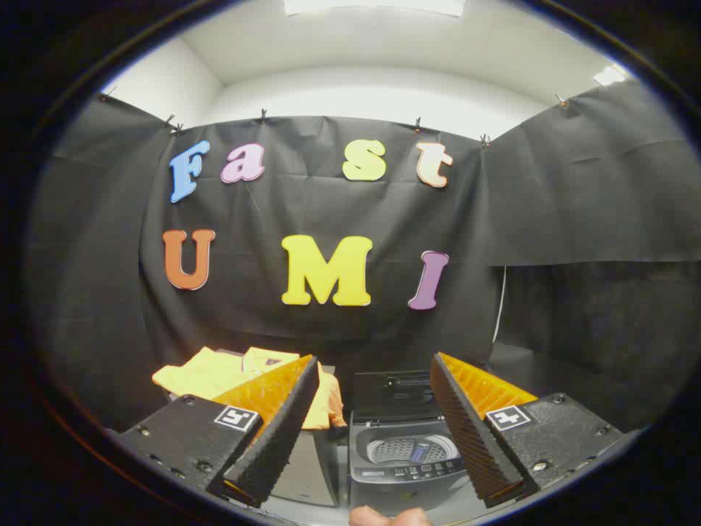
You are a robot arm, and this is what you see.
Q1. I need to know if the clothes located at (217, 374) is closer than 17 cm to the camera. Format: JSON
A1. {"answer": false}

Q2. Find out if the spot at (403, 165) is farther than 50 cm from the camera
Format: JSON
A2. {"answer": true}

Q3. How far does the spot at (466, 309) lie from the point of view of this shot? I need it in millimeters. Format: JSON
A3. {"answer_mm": 1015}

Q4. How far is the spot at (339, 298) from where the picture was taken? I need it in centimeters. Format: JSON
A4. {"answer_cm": 98.7}

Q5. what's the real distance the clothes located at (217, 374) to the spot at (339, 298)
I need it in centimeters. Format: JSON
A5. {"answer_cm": 63.3}

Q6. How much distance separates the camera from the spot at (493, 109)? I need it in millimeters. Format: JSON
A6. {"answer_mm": 1015}

